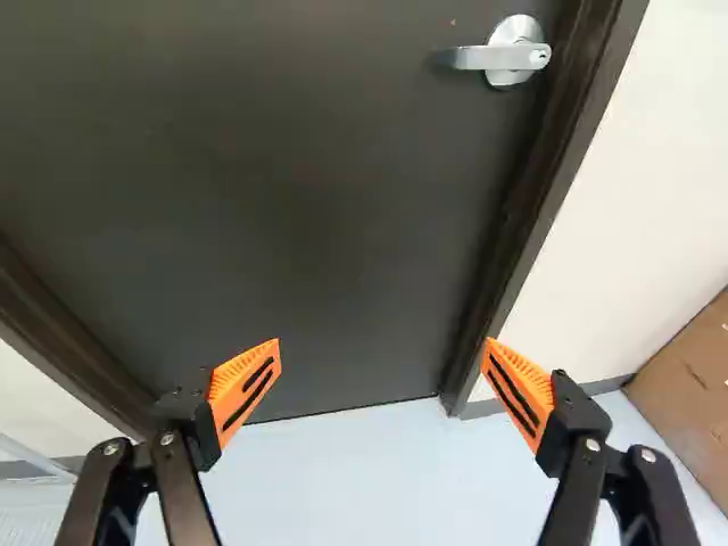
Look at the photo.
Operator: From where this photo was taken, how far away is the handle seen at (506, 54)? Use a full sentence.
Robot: The camera is separated from the handle seen at (506, 54) by 326mm.
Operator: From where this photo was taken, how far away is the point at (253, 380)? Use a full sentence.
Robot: The camera is separated from the point at (253, 380) by 156mm.
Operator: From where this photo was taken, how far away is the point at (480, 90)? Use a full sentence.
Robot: The camera is separated from the point at (480, 90) by 408mm.
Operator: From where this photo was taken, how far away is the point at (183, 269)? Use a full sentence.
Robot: The camera is separated from the point at (183, 269) by 530mm.
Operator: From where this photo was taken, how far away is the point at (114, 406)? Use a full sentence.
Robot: The camera is separated from the point at (114, 406) by 658mm.
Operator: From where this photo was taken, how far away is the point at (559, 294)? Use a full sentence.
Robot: The camera is separated from the point at (559, 294) by 675mm.
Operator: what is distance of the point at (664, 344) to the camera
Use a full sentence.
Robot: The z-distance from the camera to the point at (664, 344) is 896mm.
